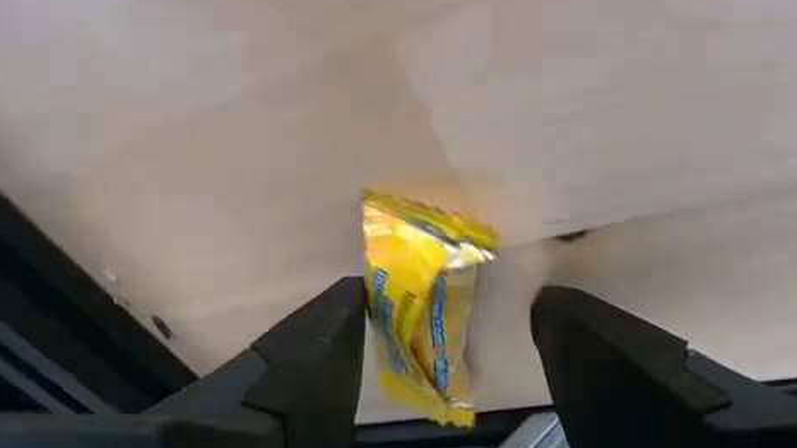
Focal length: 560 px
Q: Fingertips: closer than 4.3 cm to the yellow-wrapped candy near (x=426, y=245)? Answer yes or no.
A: yes
